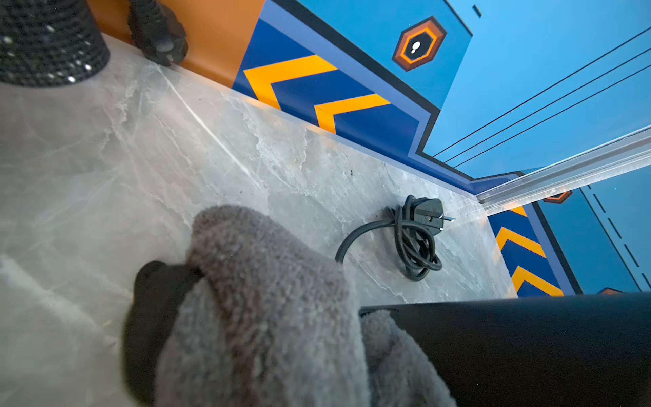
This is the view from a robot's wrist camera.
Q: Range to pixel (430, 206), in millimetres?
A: It's about 257 millimetres away.
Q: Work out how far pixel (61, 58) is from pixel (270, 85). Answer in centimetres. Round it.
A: Around 17 centimetres.
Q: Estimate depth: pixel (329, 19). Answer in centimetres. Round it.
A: The depth is 19 centimetres.
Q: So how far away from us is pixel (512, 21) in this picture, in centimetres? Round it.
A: Roughly 20 centimetres from the viewpoint.
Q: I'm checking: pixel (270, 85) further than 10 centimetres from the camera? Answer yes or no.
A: Yes.
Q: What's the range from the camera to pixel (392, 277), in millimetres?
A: 237 millimetres.
